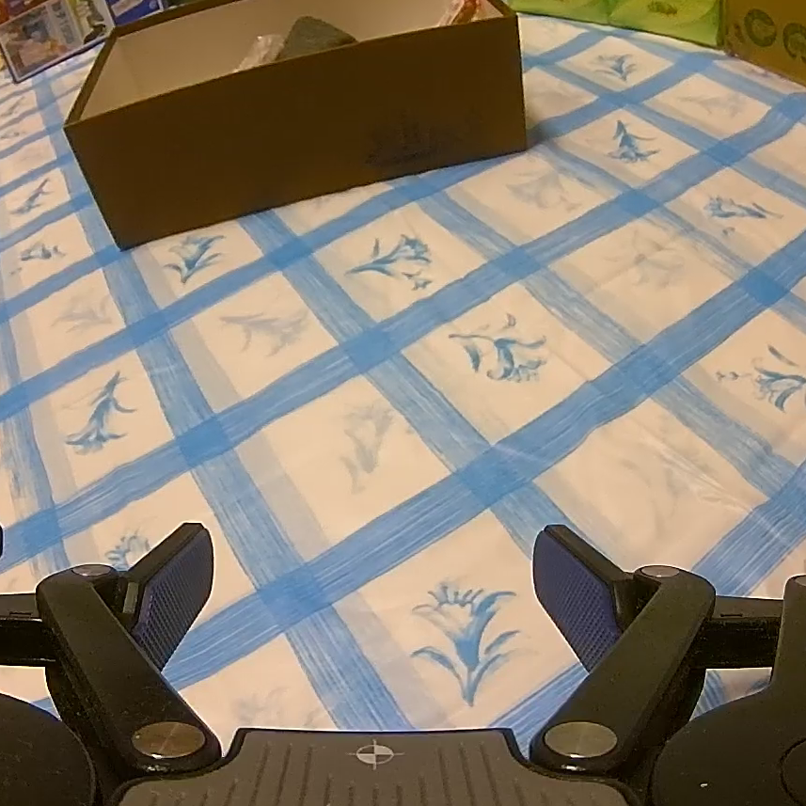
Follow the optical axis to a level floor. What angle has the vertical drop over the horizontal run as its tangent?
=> 50°.
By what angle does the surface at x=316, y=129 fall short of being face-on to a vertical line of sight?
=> 90°.
